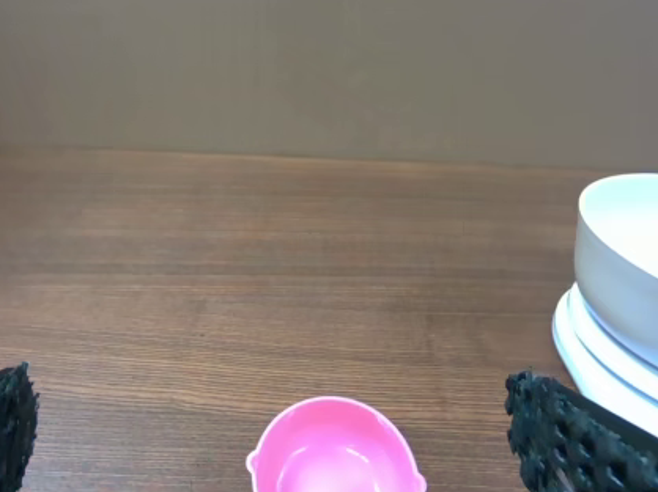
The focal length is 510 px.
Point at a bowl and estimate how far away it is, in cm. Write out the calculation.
Pixel: (331, 455)
Opposite edges: (257, 447), (408, 447)
Size in pixels = 408 - 257 = 151 px
Physical size ≈ 7.0 cm
Distance from the camera = focal length · physical size / size in pixels = 510 · 7.0 / 151 = 23.6 cm
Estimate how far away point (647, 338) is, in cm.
26.4
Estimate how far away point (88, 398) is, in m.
0.303
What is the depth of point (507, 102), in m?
0.576
